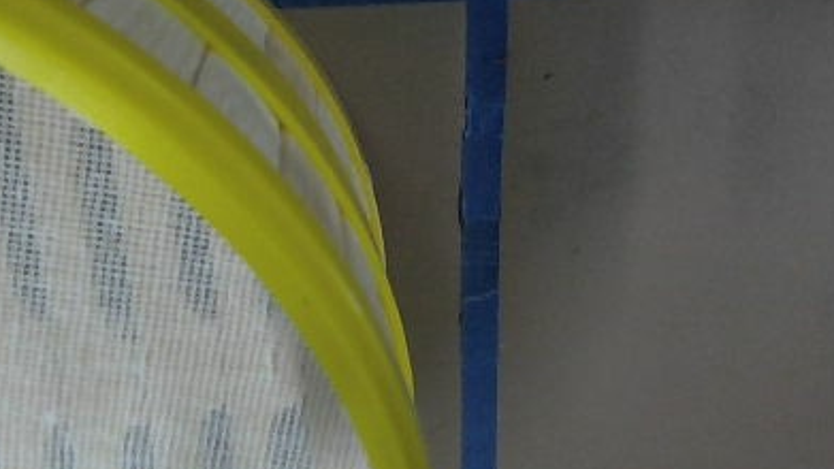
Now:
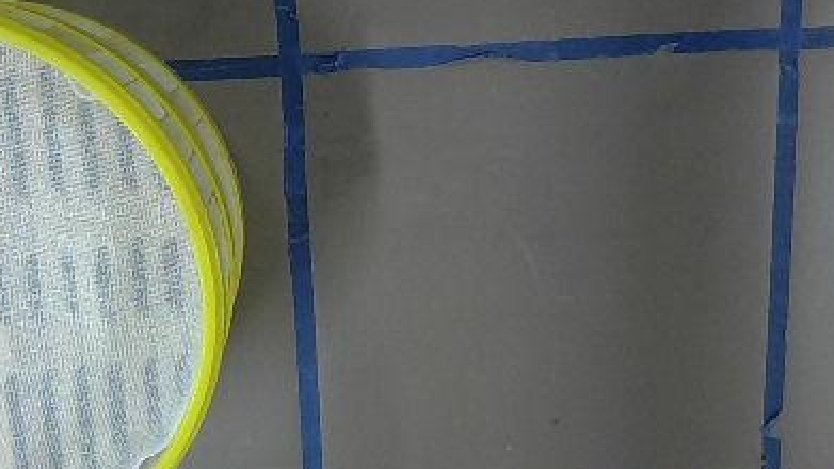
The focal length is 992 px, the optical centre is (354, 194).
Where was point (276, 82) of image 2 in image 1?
[457, 10]
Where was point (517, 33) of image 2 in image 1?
out of view
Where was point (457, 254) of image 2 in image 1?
[758, 320]
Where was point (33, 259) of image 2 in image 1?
out of view
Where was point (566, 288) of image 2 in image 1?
out of view
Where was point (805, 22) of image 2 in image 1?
out of view
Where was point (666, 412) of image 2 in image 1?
out of view
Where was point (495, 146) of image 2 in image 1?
out of view
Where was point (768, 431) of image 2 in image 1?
out of view
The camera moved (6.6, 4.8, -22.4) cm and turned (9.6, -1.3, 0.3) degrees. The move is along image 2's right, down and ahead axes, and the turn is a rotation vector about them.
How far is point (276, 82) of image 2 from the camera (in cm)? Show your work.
In image 1: (457, 10)
Lens distortion: small
With the camera's turn undone = (457, 10) rotated by (-9.6, 1.3, -0.3) degrees = (477, 177)
Parallax in x = 477 - 276 = 201 px
Pixels from centre = 477 - 354 = 123 px
Depth = (focal length · move right - pixels from centre · move ahead) / parallax = (992 · 6.6 - 123 · (-22.4)) / 201 = (6547.2 - (-2755.2)) / 201 = 9302.4 / 201 = 46.3 cm
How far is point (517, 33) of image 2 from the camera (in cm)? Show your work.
In image 1: out of view, so can't triangulate
Depth ≈ 46.0 cm
